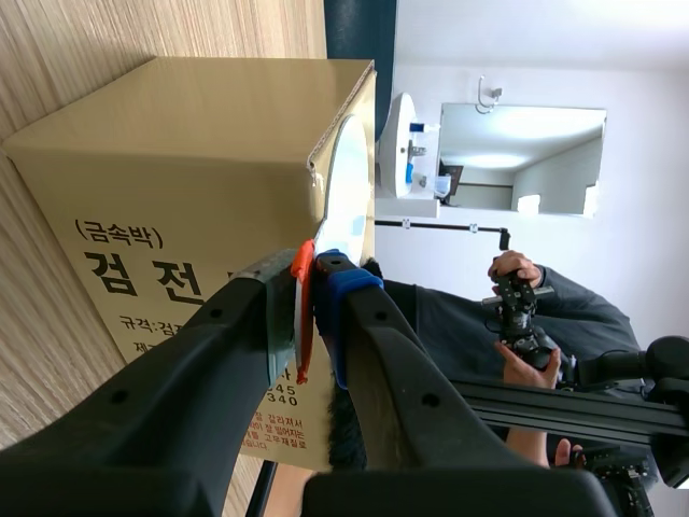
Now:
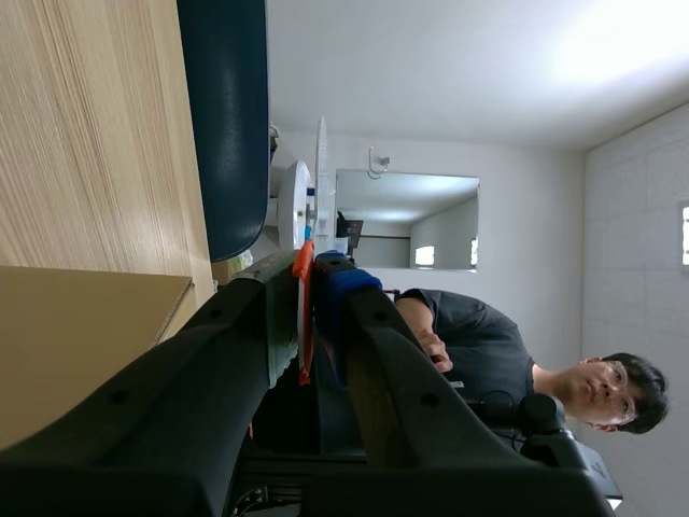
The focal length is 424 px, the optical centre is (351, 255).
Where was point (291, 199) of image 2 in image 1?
[394, 134]
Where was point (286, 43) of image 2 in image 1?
out of view
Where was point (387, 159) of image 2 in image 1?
[498, 91]
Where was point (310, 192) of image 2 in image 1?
[413, 127]
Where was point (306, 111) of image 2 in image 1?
[414, 39]
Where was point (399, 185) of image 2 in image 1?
[509, 124]
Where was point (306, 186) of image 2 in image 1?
[409, 121]
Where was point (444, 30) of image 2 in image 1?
out of view
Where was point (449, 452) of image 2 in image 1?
on the gripper
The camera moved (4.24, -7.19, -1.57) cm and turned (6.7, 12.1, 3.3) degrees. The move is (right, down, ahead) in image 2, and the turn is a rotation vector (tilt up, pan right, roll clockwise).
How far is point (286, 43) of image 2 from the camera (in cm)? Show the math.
In image 1: out of view, so can't triangulate
Depth by eye ≈ 175.4 cm
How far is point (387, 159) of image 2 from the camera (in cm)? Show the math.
In image 1: (498, 91)
Lens distortion: small
With the camera's turn undone = (498, 91) rotated by (-6.7, -12.1, -3.3) degrees = (392, 147)
Disparity in y = 147 - 159 = -12 px
Pixels from centre = 147 - 255 = -108 px
Depth = (focal length · move down - pixels from centre · move ahead) / disparity = (424 · (-7.19) - (-108) · (-1.57)) / (-12) = (-3048.56 - 169.56) / (-12) = -3218.12 / (-12) = 268.2 cm
